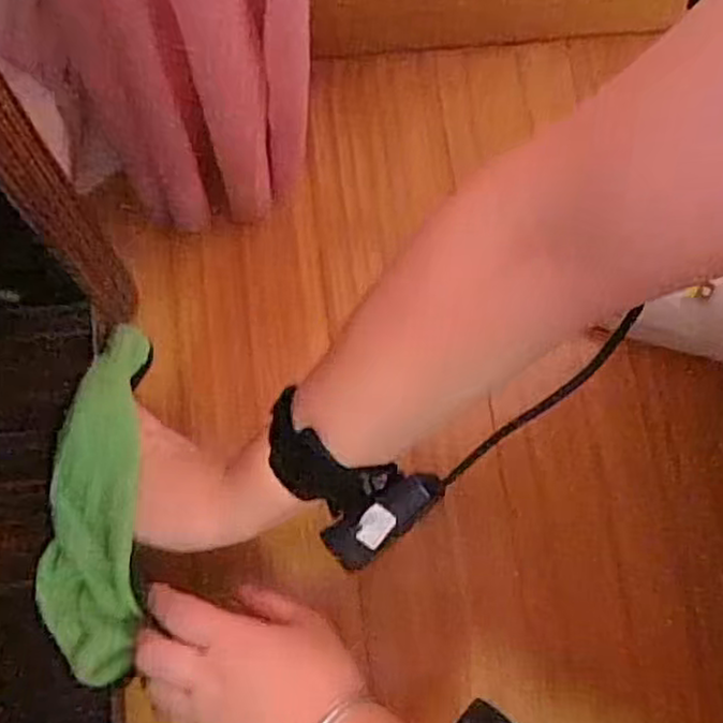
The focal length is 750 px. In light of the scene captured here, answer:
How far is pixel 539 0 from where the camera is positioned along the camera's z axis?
2.285 feet

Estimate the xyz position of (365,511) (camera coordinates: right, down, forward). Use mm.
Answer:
(2, 84, 406)

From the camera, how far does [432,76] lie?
728mm

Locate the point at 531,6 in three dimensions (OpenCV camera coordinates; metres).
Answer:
(0.148, -0.299, 0.701)

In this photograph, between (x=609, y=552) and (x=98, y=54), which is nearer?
(x=98, y=54)

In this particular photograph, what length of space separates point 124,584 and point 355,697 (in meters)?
0.153

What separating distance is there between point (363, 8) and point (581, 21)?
198 millimetres

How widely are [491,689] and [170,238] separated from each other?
462 mm

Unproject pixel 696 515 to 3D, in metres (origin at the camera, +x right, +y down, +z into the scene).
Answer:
(0.284, 0.133, 0.618)

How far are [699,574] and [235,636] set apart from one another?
1.365ft

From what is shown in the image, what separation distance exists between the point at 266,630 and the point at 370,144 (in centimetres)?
48.9

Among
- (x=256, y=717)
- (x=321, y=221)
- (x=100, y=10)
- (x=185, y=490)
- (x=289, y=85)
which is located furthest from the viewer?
(x=321, y=221)

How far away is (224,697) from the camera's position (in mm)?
371

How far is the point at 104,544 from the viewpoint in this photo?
43.0 centimetres

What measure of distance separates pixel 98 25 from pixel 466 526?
46.4cm

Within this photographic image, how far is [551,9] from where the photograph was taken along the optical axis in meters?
0.706

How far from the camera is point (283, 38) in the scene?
1.921ft

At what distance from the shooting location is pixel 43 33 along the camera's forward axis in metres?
0.535

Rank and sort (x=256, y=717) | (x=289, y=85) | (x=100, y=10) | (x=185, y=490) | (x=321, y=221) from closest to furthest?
1. (x=256, y=717)
2. (x=185, y=490)
3. (x=100, y=10)
4. (x=289, y=85)
5. (x=321, y=221)

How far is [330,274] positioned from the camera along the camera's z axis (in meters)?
0.687

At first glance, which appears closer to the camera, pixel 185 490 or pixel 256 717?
pixel 256 717

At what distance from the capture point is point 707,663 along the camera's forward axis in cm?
57.8
